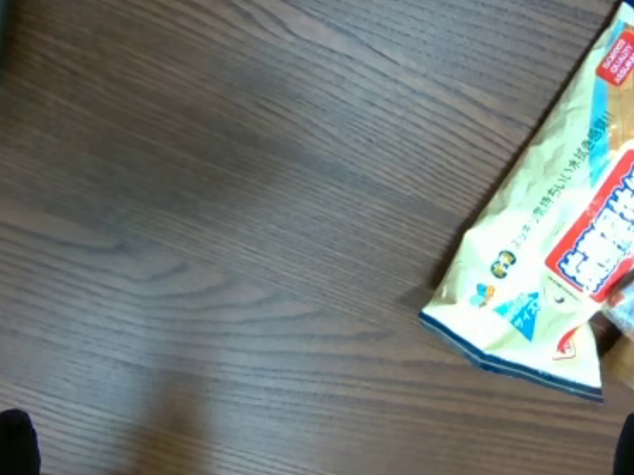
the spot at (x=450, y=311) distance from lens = 35.3cm
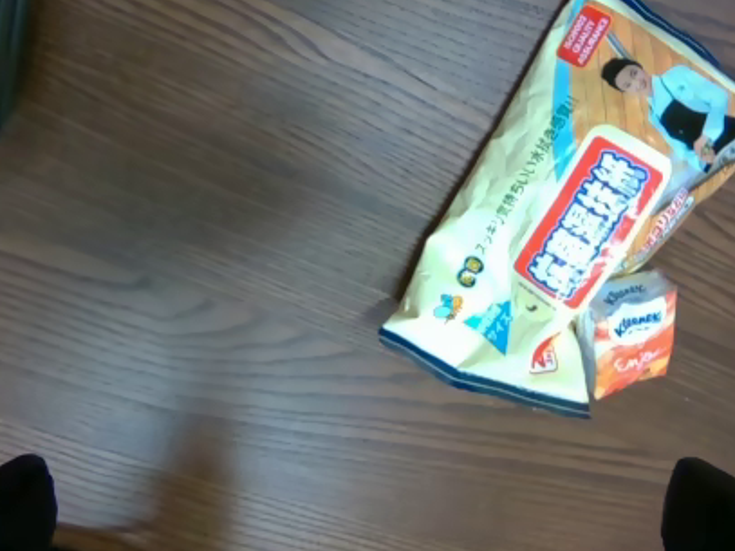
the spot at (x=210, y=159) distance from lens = 31.7cm
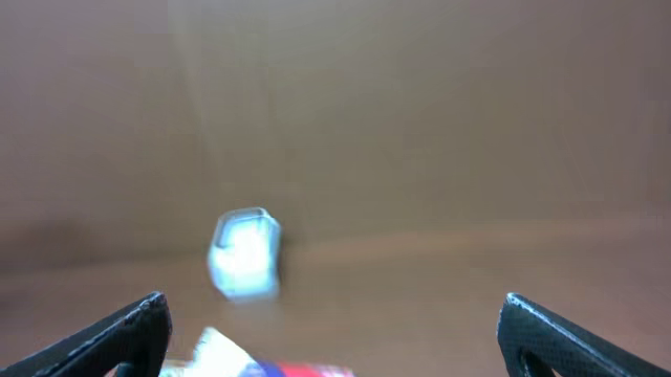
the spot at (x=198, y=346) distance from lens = 45.6cm
